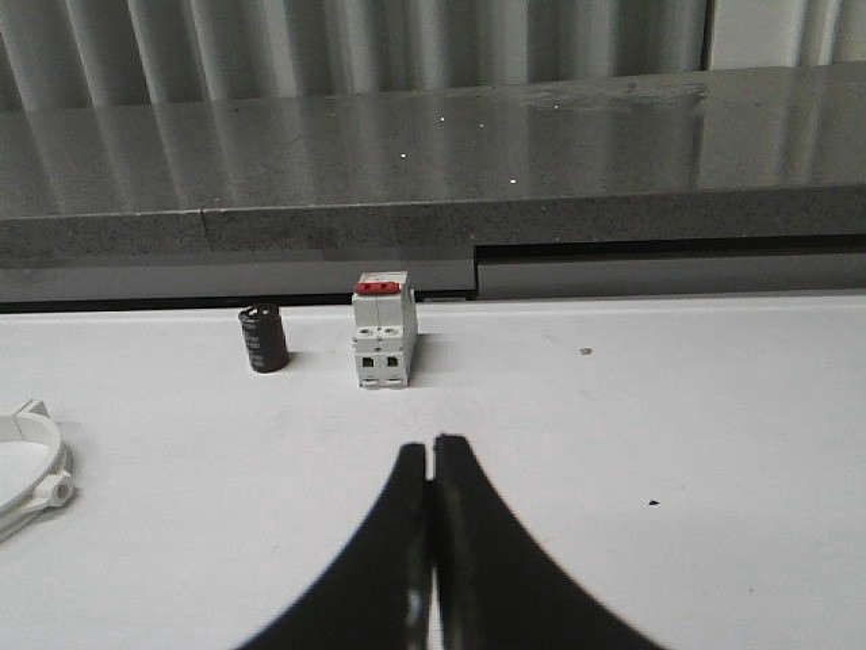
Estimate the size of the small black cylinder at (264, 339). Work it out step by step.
Physical span ≈ 5.2 cm
Opposite edges: (256, 304), (272, 372)
Apparent span = √((272 - 256)² + (372 - 304)²) = 70 px
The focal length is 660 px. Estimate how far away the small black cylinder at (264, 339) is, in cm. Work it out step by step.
Depth = focal length · physical span / apparent span = 660 · 5.2 / 70 = 49.0 cm
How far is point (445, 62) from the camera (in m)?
1.08
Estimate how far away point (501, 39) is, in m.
1.05
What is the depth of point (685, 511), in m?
0.35
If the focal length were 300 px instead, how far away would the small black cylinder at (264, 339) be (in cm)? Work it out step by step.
Depth = focal length · physical span / apparent span = 300 · 5.2 / 70 = 22.3 cm
